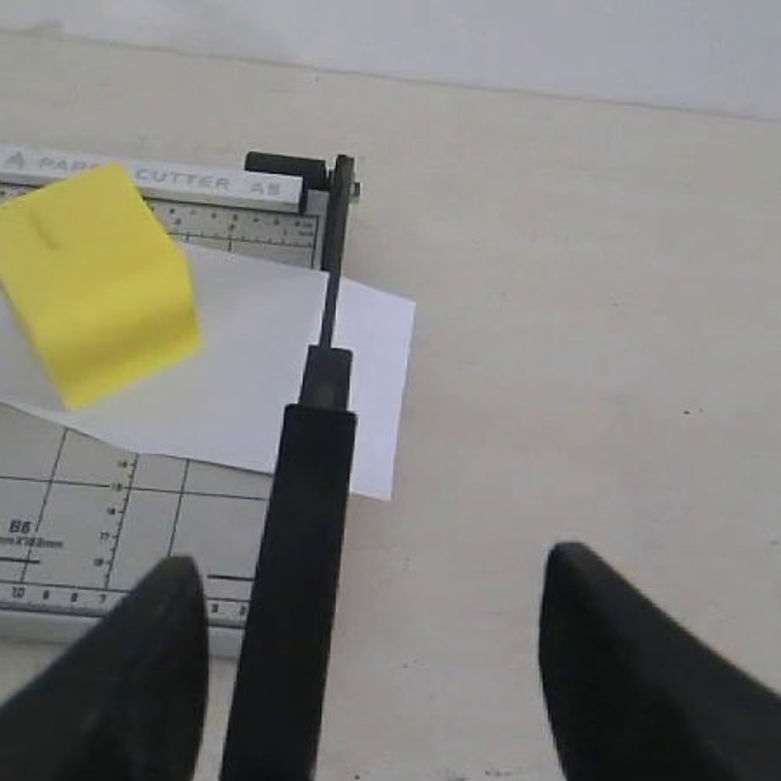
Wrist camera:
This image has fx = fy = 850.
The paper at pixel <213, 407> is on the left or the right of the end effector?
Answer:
Left, no doubt.
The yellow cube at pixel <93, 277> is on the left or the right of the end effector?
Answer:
Left, no doubt.
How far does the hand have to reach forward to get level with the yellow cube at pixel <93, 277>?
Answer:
206 millimeters more.
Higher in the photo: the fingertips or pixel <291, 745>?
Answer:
In the photo, the fingertips appear higher than pixel <291, 745>.
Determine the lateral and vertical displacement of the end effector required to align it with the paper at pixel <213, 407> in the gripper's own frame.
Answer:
You'd move 64 millimeters to the left and 60 millimeters down.
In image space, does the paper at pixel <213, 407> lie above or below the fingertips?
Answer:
In the image, the paper at pixel <213, 407> is above the fingertips.
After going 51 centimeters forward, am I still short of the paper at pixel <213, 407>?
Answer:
No.
